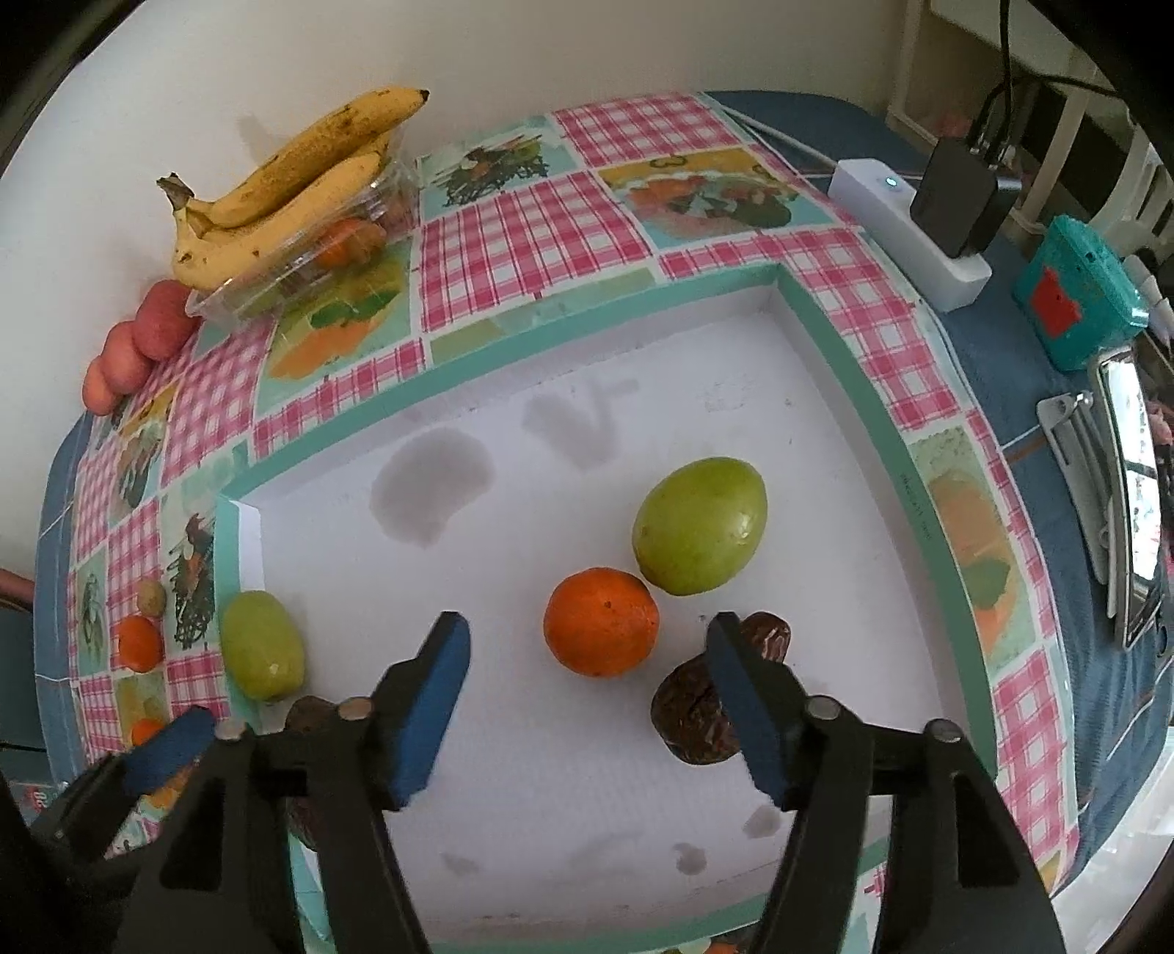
For someone standing behind the camera and looking the same way, is the white power strip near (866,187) to their right or left?
a: left
b: right

b

If the camera pans left, does the white power strip leave the frame earlier or later than whatever is at the centre right now?
a: earlier
b: later

a

